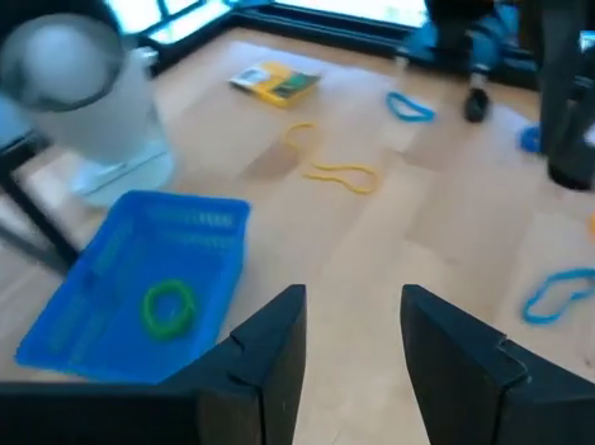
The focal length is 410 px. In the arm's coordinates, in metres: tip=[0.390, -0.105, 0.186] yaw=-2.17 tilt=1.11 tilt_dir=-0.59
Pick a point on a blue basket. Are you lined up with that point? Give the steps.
Blue basket: pixel (168, 238)
Going straight down, the gripper lands: below the image
Error right in the image ≈ -0.145 m
Error up in the image ≈ 0.187 m
Image right, in the arm's axes = (cos(yaw), sin(yaw)) = (cos(-2.17), sin(-2.17)) = (-0.564, -0.826)
Image up, in the arm's axes = (-sin(yaw), cos(yaw)) = (0.826, -0.564)
Move = error right · image right + error up · image up = -0.145 · (-0.564, -0.826) + 0.187 · (0.826, -0.564) = (0.236, 0.014) m
Target = tip + move = (0.390, -0.105) + (0.236, 0.014) = (0.626, -0.091) m
Distance to move = √(0.236² + 0.014²) = 0.236 m
Lined up (within 0.02 m)? 0.236 ≥ 0.02, so no
